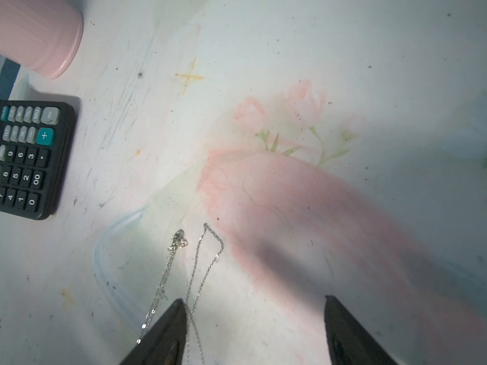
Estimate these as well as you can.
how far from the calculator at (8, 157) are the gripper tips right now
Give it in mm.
It's 303 mm.
